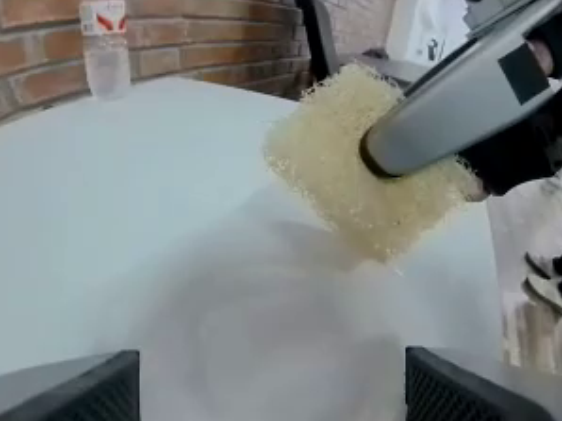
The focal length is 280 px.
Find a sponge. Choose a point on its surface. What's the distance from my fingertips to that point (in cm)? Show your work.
Where the fingertips would meet: pixel (297, 346), depth ≈ 11.0 cm
Sponge: pixel (310, 148), depth ≈ 11.2 cm
Forward = object depth − fingertip depth = 11.2 − 11.0 = 0.2 cm
Right of the fingertips ≈ 0.5 cm
Down from the fingertips ≈ -8.0 cm
Distance = √(forward² + right² + down²) = √(0.2² + 0.5² + (-8.0)²) = 8.0 cm
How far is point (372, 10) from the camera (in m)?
1.65
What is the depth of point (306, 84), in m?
1.17
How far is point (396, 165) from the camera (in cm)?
10.8
